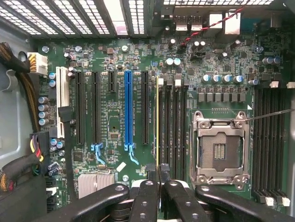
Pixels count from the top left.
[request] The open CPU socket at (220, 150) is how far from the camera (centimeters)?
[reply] about 23.4 cm
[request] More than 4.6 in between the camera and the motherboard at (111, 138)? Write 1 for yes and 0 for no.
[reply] 1
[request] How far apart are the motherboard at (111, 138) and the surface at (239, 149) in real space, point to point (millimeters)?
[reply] about 167 mm
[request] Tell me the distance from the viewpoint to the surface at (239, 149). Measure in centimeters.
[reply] about 23.3 cm
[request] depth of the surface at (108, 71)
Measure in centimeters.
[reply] about 22.1 cm
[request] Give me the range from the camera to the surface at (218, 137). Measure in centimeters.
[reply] about 23.1 cm
